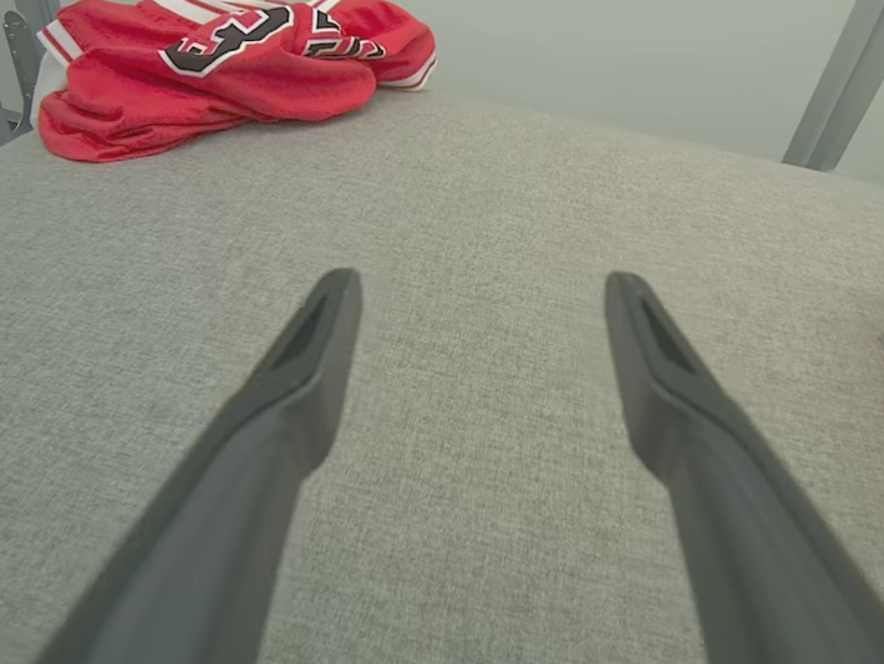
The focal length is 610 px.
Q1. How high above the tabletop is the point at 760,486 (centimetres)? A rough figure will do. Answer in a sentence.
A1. Its height is 13 cm.

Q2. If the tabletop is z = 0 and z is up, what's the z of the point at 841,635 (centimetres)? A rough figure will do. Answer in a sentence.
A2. Its height is 13 cm.

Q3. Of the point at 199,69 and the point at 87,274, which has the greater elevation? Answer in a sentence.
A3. It's the point at 199,69.

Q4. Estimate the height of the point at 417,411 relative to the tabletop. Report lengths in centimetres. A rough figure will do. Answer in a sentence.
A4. It's 0 cm up.

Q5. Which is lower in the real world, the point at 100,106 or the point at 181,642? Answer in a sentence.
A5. It's the point at 100,106.

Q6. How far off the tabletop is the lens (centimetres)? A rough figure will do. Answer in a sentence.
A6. It's 18 cm up.

